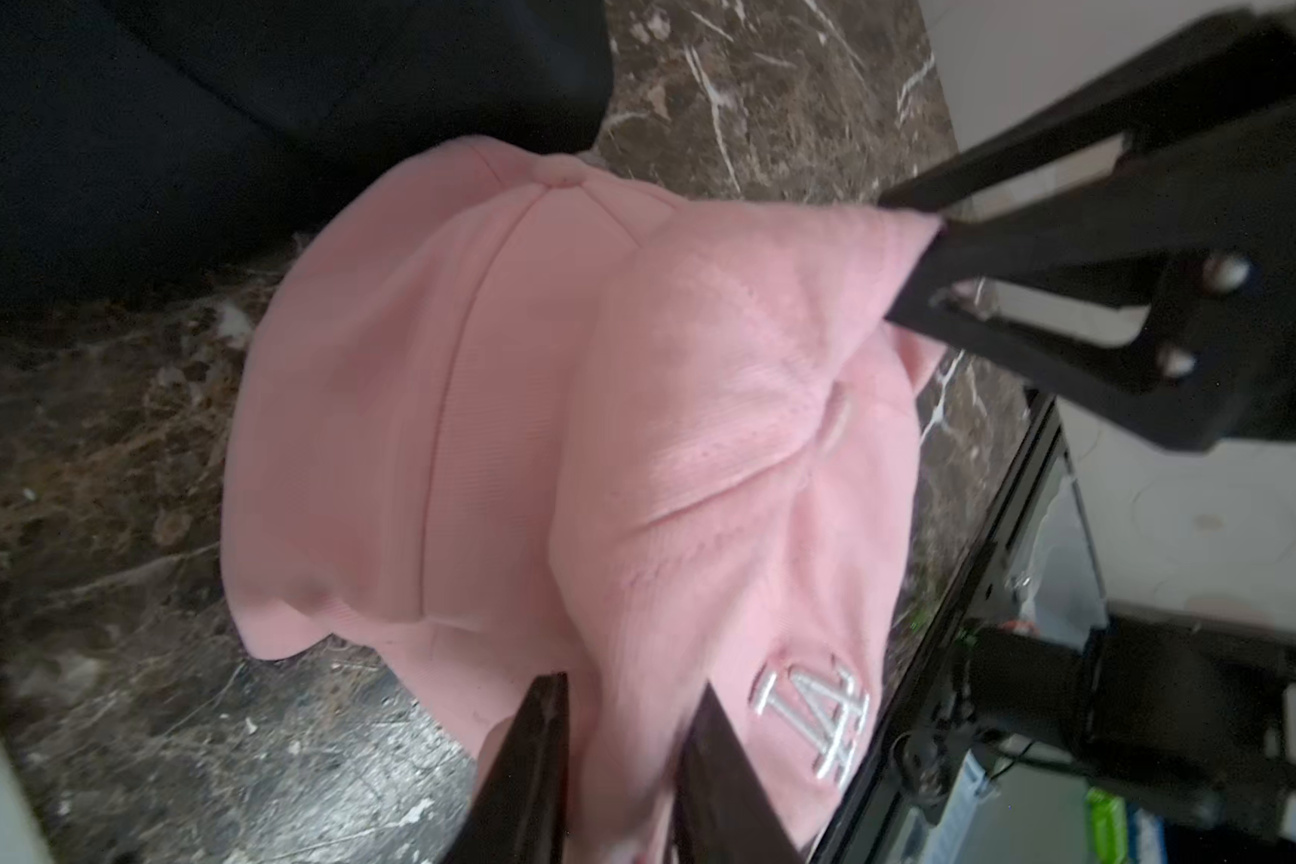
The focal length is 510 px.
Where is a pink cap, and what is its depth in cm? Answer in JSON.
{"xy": [525, 343], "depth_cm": 10.9}
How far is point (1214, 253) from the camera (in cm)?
10.0
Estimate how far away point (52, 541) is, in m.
0.123
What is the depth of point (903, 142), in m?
0.377
